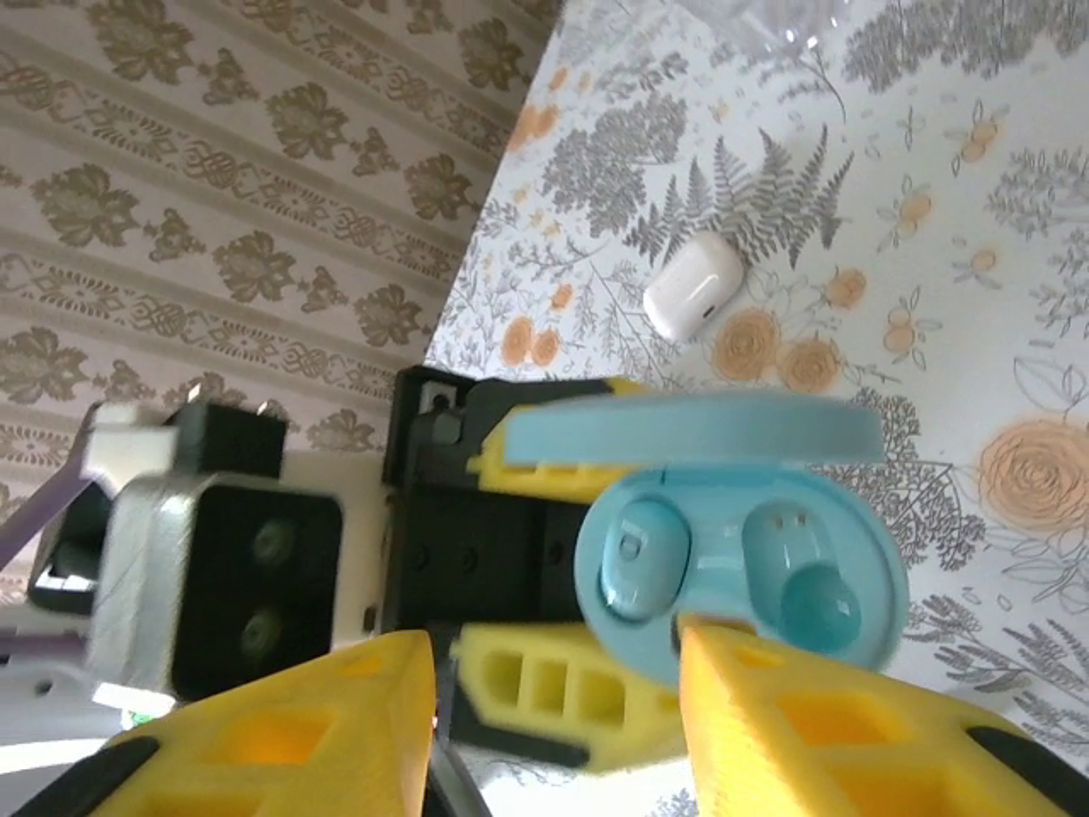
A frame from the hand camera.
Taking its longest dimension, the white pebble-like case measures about 60 mm.
